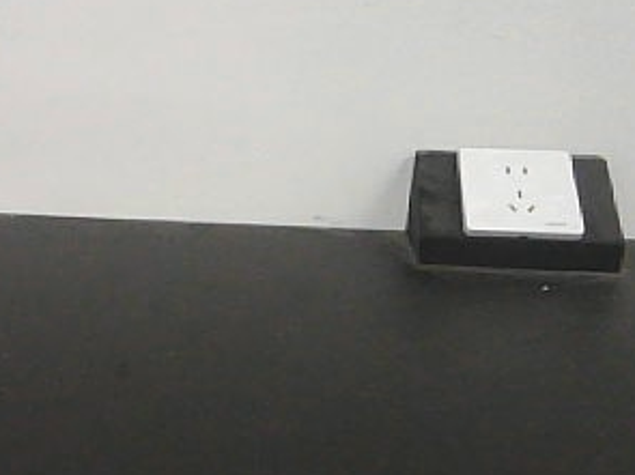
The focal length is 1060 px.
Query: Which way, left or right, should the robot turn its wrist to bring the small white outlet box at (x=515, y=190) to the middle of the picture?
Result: Right
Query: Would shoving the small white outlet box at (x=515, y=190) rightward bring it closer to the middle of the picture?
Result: No
